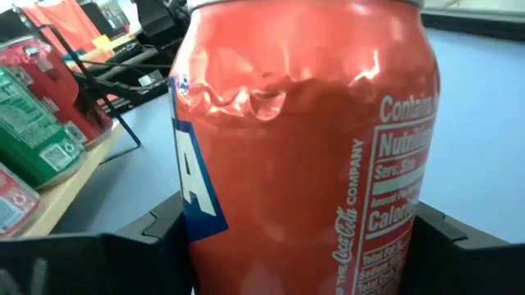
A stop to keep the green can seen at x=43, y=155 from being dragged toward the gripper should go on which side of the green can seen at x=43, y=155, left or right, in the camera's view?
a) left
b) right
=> b) right
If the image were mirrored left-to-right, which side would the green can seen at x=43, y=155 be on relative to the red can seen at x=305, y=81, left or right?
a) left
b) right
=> b) right
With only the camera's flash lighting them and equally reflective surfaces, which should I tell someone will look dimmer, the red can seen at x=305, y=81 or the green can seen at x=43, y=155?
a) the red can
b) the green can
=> b) the green can
